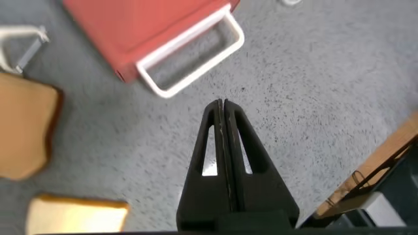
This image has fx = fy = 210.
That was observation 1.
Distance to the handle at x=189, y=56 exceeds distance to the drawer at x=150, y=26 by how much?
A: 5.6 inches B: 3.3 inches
B
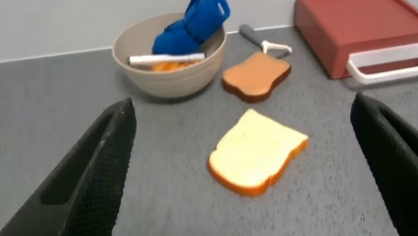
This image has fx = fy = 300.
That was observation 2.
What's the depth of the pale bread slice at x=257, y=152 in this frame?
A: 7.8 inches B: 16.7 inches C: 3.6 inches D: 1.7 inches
B
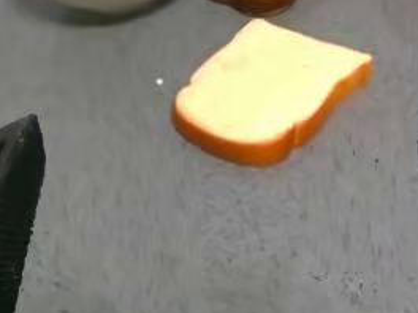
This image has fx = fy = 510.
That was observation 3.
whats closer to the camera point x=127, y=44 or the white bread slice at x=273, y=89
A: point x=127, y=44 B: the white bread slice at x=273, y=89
B
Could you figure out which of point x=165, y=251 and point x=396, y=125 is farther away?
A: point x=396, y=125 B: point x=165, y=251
A
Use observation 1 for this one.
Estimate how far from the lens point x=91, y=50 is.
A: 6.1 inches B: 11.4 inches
B
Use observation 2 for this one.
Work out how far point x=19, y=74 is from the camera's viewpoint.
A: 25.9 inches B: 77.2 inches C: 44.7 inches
A
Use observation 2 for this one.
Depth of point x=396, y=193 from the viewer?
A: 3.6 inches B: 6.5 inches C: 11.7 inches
A
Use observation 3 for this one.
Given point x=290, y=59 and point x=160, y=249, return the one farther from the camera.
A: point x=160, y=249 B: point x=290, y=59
B
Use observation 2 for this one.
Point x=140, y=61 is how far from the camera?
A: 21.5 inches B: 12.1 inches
A
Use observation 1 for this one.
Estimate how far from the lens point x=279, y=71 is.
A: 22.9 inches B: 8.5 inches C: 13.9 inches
C
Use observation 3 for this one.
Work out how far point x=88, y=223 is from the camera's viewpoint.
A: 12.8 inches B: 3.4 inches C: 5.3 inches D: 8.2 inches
A
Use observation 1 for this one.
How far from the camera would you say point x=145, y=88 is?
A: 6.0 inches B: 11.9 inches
B
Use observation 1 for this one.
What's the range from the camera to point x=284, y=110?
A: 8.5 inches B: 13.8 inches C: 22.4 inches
B
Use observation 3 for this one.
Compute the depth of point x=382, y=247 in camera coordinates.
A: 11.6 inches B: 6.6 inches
A
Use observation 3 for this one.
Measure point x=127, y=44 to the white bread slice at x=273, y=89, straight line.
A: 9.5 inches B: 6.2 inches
B
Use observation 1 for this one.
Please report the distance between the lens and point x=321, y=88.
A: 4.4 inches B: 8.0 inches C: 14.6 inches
C
